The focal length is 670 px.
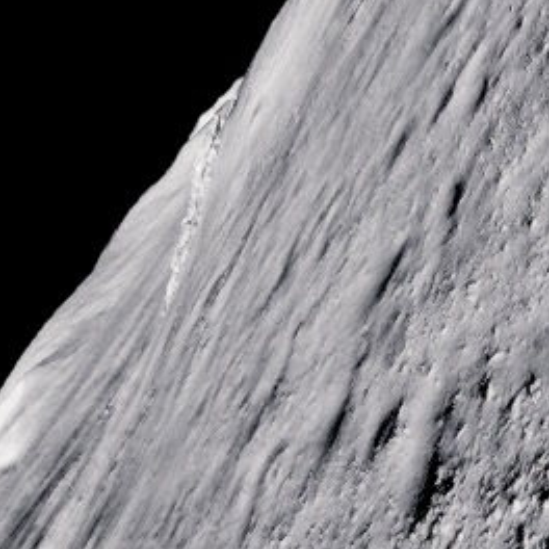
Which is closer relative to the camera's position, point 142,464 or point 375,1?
point 375,1

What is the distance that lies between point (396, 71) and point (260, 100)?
51.4 ft

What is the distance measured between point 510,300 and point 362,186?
5.22 m

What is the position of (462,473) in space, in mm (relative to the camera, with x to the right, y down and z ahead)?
(1306, 1327, 4760)

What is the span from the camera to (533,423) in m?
4.23

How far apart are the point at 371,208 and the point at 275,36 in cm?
2076

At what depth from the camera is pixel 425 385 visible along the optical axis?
5.75 metres

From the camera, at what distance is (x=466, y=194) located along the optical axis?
6415 mm

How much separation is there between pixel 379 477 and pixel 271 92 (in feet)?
68.8

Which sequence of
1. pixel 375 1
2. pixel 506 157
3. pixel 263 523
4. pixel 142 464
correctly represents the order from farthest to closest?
pixel 142 464 → pixel 375 1 → pixel 263 523 → pixel 506 157

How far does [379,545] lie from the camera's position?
17.9 feet

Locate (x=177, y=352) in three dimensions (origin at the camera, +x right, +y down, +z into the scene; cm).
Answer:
(-308, 237, 2220)

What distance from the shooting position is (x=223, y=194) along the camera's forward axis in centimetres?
2681

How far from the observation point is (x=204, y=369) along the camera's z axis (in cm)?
1623

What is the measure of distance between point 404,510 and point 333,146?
29.5 feet

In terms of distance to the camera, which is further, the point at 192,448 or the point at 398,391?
the point at 192,448

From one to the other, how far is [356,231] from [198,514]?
5.28 metres

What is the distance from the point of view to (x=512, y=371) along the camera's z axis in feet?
15.2

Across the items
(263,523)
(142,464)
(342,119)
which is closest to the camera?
(263,523)

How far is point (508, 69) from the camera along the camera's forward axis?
6620 mm

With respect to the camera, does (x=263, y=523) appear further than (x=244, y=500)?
No

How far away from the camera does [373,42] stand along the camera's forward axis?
45.6 feet

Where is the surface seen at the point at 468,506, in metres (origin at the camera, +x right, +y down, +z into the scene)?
(1.28, 1.48, 4.56)
